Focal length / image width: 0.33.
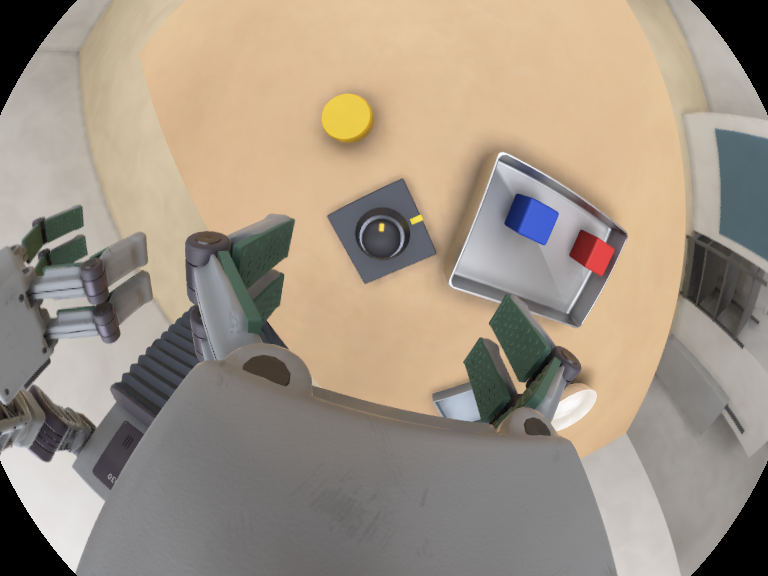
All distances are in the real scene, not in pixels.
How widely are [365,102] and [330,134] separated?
55mm

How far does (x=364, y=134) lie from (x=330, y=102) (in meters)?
0.057

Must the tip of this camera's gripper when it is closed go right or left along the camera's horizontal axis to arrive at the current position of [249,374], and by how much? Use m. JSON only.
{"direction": "left", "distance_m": 0.024}

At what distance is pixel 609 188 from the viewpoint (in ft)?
0.874

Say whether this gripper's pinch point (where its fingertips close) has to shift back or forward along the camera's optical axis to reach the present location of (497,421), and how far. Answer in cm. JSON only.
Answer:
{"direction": "back", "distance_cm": 4.2}

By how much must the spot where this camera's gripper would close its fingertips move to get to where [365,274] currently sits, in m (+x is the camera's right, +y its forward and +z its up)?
(-0.029, 0.222, 0.025)

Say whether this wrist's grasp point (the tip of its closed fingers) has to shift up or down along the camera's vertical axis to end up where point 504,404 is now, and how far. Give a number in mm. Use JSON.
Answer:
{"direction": "down", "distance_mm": 47}

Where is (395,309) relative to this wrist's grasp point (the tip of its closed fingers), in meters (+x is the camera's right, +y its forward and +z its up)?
(0.014, 0.254, -0.027)

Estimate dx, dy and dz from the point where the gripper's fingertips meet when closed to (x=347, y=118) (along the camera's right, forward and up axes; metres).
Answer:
(-0.044, 0.111, 0.197)

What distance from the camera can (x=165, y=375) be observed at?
0.424 meters

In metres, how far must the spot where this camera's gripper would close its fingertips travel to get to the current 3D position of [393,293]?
0.242

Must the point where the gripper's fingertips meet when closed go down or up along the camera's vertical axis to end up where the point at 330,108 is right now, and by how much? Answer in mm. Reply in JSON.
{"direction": "up", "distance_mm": 210}

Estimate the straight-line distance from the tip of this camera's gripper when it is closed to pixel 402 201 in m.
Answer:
0.209

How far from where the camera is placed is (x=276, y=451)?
0.97 inches

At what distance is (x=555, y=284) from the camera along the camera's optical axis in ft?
1.128

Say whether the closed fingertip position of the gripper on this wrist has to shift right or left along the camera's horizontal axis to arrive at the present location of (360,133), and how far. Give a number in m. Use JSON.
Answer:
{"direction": "left", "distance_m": 0.030}

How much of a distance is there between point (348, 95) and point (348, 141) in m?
0.057

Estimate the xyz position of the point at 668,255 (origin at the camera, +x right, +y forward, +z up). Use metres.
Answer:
(0.618, 0.295, 0.071)

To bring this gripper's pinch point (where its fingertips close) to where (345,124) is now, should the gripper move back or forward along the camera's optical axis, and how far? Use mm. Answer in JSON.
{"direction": "forward", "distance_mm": 114}

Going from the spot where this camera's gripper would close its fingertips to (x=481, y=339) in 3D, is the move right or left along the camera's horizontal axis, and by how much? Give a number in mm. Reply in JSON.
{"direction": "right", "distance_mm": 52}
